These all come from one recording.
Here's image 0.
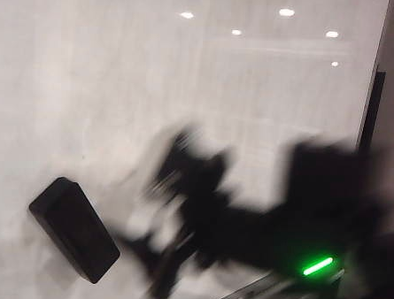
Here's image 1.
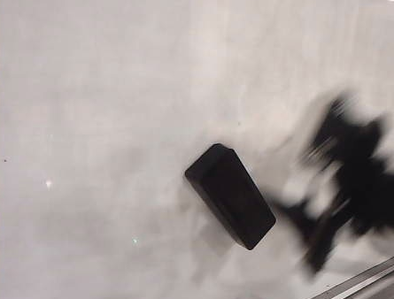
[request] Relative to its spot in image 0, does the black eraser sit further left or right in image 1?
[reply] Right
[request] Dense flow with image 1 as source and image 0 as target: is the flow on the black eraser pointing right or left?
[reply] Left
